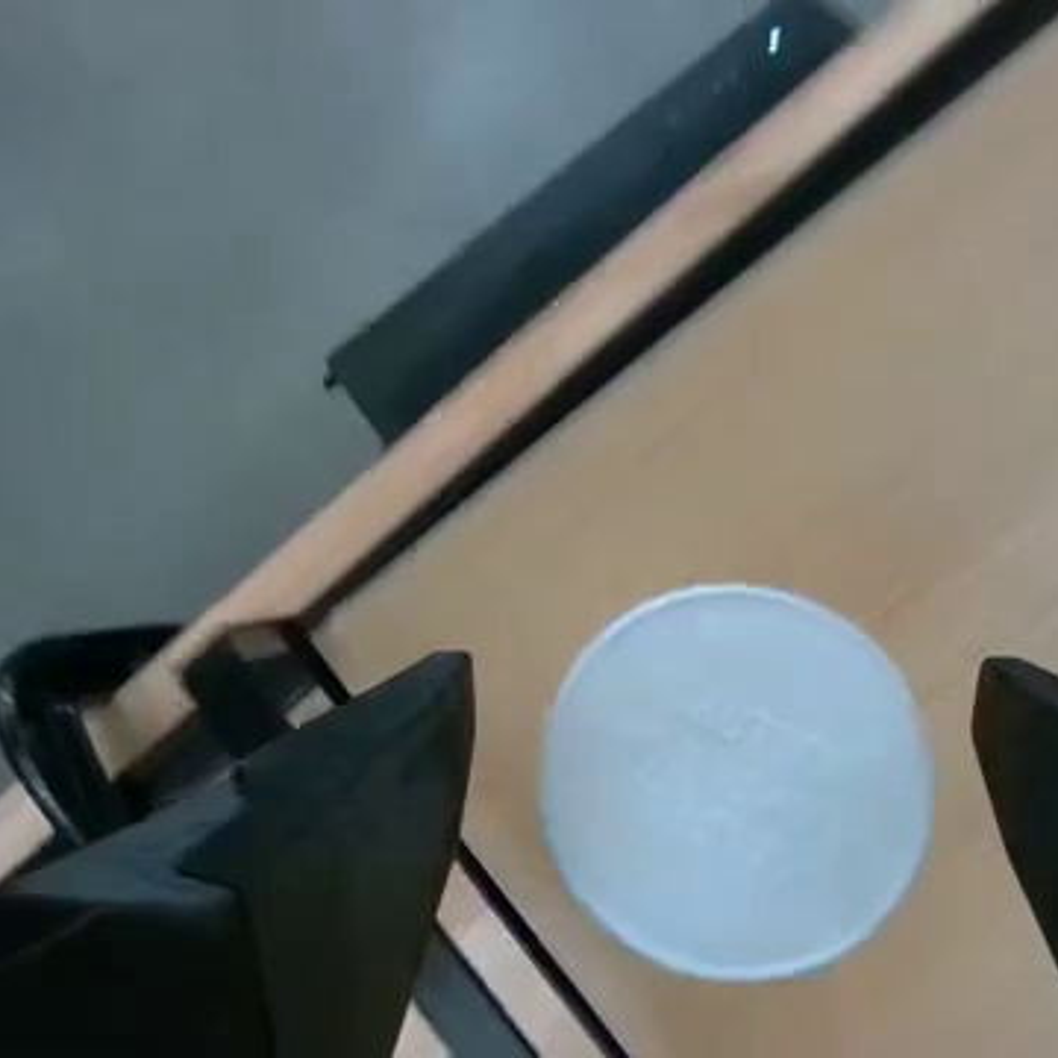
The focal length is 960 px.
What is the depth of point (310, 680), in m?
0.161
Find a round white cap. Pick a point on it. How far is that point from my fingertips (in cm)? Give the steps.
Where the fingertips would meet: pixel (747, 703), depth ≈ 11.0 cm
Round white cap: pixel (733, 777), depth ≈ 10.6 cm
Ahead = object depth - fingertip depth = 10.6 - 11.0 = -0.4 cm
Right of the fingertips ≈ -0.2 cm
Down from the fingertips ≈ 0.8 cm
Straight-line distance = √(ahead² + right² + down²) = √((-0.4)² + (-0.2)² + 0.8²) = 0.9 cm
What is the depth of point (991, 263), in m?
0.175
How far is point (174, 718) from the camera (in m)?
0.315
